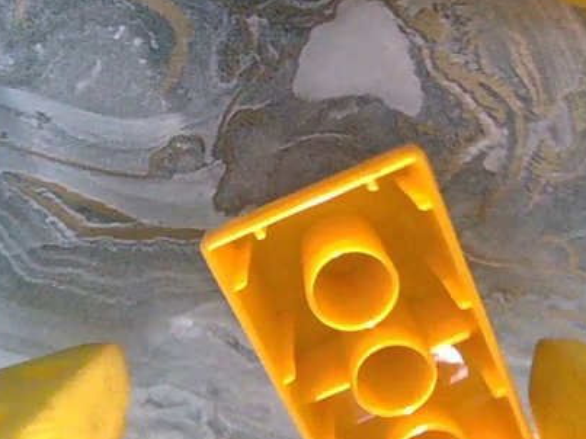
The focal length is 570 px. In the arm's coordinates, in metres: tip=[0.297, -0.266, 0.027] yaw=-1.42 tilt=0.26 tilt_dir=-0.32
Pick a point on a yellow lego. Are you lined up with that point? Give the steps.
Yellow lego: at (378, 346)
Going straight down, the gripper lands at: (326, 373)
Gap right in the picture: about 0.006 m
Gap up in the picture: about 0.009 m
Picture right, in the arm's axes = (cos(yaw), sin(yaw)) = (cos(-1.42), sin(-1.42)) = (0.150, -0.989)
Picture up, in the arm's axes = (-sin(yaw), cos(yaw)) = (0.989, 0.150)
Move = gap right * picture right + gap up * picture up = 0.006 * (0.150, -0.989) + 0.009 * (0.989, 0.150) = (0.010, -0.005) m
Target = tip + move = (0.297, -0.266) + (0.010, -0.005) = (0.307, -0.271) m
Distance to move = sqrt(0.010^2 + (-0.005)^2) = 0.011 m
Lined up (within 0.02 m)? 0.011 < 0.02, so yes
